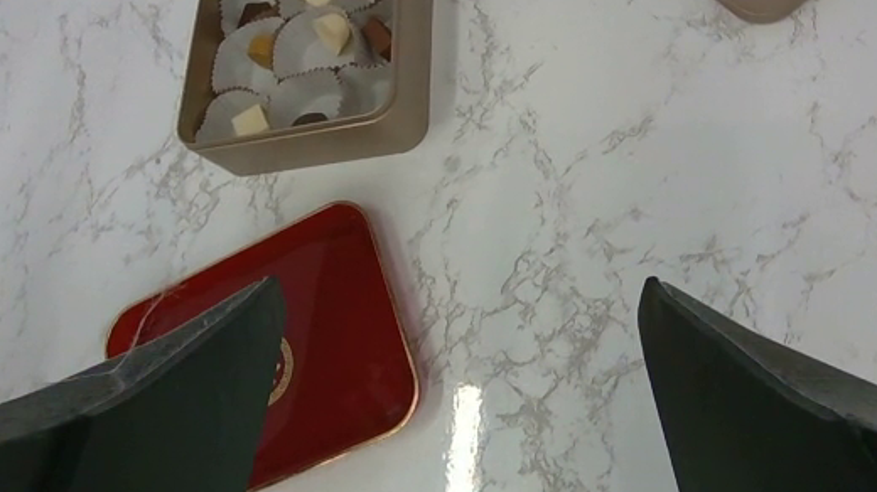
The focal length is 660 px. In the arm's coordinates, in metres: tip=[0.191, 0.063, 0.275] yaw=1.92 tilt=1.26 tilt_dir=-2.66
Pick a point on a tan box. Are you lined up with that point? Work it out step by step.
Tan box: pixel (392, 128)
Going straight down, the gripper lands at: (625, 394)
Gap right in the image ≈ -0.139 m
Gap up in the image ≈ 0.180 m
Image right, in the arm's axes = (cos(yaw), sin(yaw)) = (cos(1.92), sin(1.92)) = (-0.342, 0.940)
Image up, in the arm's axes = (-sin(yaw), cos(yaw)) = (-0.940, -0.342)
Move = gap right × image right + gap up × image up = -0.139 × (-0.342, 0.940) + 0.180 × (-0.940, -0.342) = (-0.122, -0.192) m
New position = tip + move = (0.191, 0.063) + (-0.122, -0.192) = (0.069, -0.129) m
Length of the move = √((-0.122)² + (-0.192)²) = 0.227 m
Lined up (within 0.02 m)? 0.227 ≥ 0.02, so no
